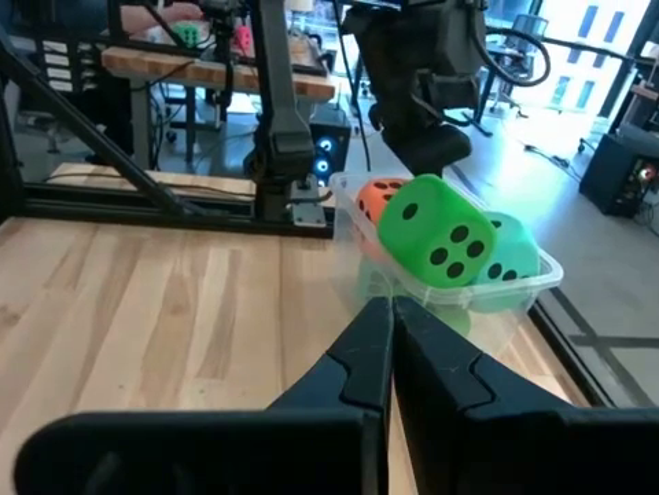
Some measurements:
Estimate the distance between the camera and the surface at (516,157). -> Roughly 3.99 m
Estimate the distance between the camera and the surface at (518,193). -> Roughly 3.24 m
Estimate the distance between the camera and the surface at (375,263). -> Roughly 0.47 m
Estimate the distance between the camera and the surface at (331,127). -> Roughly 2.35 m
